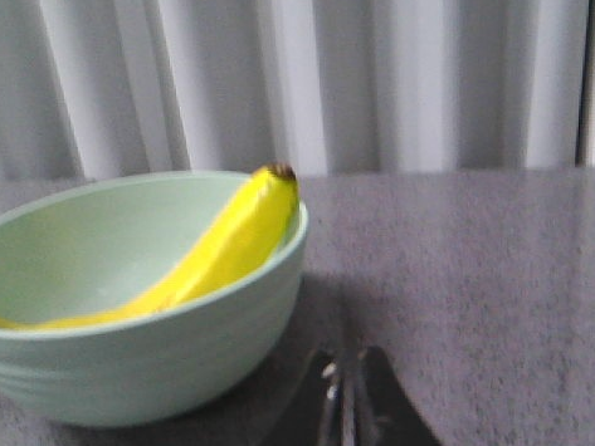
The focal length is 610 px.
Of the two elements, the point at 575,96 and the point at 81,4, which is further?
the point at 81,4

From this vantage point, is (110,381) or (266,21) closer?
(110,381)

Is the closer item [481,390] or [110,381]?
[110,381]

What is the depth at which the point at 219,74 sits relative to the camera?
0.693m

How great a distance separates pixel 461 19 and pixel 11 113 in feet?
1.750

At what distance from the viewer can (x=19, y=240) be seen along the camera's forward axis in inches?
15.65

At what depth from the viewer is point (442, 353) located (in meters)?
0.368

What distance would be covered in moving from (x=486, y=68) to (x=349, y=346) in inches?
15.24

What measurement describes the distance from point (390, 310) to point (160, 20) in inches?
17.31

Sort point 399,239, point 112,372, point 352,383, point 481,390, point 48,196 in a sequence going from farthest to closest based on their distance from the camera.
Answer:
point 48,196, point 399,239, point 481,390, point 112,372, point 352,383

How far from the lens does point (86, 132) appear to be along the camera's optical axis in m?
0.751

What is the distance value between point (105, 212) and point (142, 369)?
0.596 ft

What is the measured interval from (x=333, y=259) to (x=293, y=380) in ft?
0.508

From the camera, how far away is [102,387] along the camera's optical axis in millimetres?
280

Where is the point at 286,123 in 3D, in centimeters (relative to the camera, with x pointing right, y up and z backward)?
(-1.3, 11.4, -71.2)

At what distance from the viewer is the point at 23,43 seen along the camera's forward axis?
0.727 metres

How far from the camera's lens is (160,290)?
0.367 metres

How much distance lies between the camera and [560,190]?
575mm

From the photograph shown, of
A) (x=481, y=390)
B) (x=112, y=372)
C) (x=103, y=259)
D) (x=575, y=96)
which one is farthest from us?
(x=575, y=96)

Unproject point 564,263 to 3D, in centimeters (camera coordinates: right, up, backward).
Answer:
(20.0, -3.0, -45.1)

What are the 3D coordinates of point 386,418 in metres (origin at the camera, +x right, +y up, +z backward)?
(0.012, -0.027, -0.085)

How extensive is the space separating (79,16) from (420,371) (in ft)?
1.820

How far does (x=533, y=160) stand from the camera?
653 millimetres
